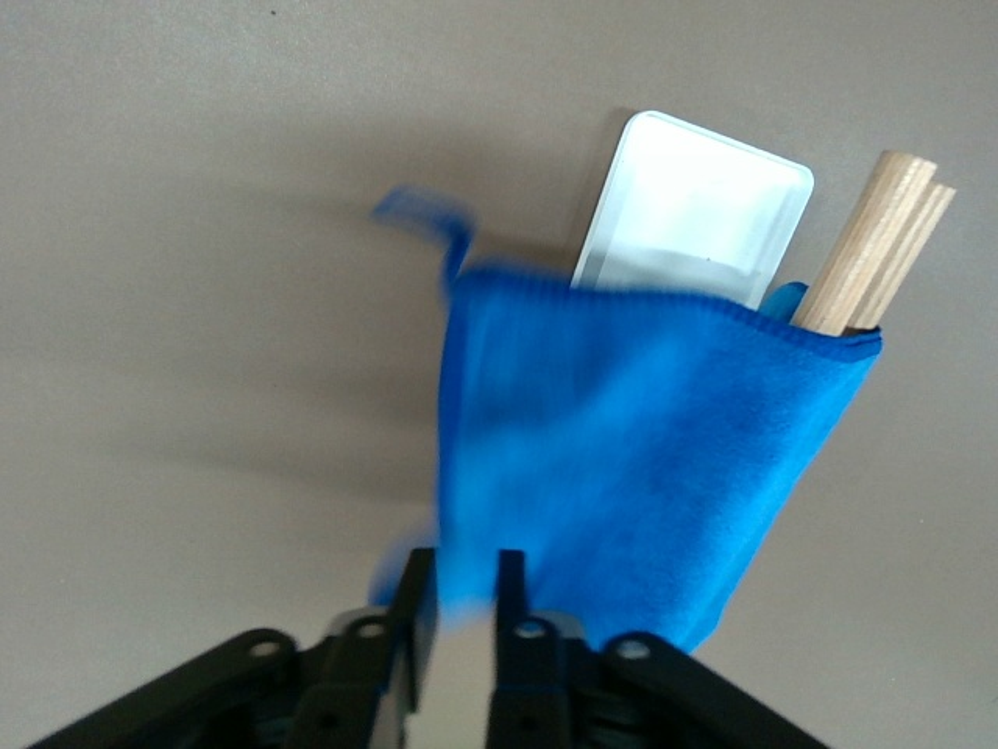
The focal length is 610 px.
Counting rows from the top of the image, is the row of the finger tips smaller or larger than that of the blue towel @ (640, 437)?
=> larger
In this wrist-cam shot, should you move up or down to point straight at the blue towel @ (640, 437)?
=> up
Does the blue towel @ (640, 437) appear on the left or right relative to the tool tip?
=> right
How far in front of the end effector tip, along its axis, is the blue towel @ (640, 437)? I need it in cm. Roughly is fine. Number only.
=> 7
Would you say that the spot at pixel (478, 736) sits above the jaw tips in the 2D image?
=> no
